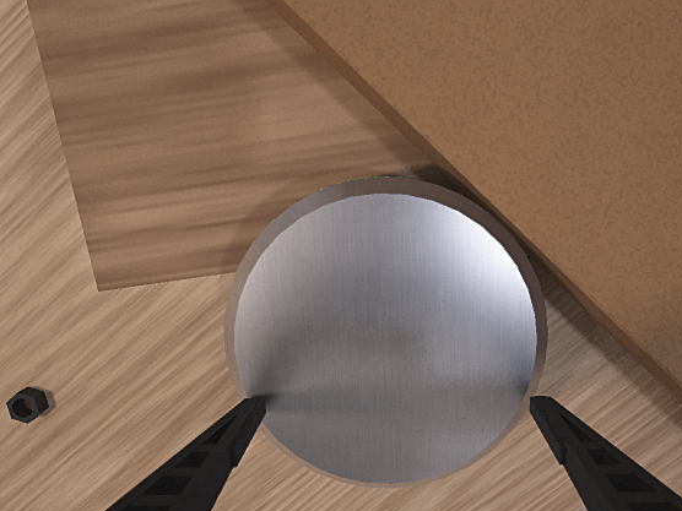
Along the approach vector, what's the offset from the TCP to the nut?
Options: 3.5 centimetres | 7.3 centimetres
3.5 centimetres
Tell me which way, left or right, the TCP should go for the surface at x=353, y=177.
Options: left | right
left
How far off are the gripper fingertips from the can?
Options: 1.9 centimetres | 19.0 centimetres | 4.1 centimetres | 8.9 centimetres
1.9 centimetres
